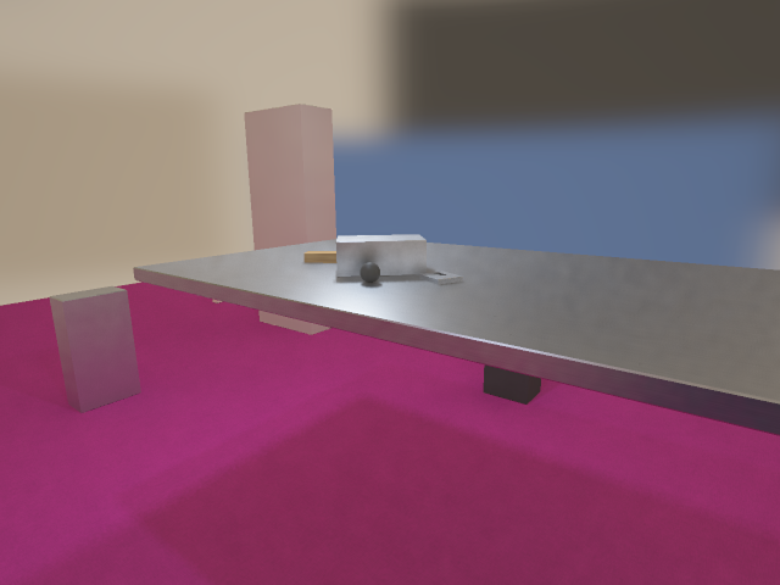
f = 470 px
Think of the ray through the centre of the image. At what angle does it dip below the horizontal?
13 deg
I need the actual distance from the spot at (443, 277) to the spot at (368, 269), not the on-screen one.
0.134 m
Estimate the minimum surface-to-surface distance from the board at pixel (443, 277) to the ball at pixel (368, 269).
0.078 m
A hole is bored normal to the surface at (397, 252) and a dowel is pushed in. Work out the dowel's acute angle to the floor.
0 deg
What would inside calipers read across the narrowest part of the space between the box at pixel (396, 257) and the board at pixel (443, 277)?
0.025 m
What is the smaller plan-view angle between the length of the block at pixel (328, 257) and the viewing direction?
86 deg
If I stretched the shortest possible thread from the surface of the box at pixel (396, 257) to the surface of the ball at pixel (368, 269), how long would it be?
0.042 m
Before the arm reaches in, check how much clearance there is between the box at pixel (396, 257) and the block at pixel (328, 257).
0.060 m
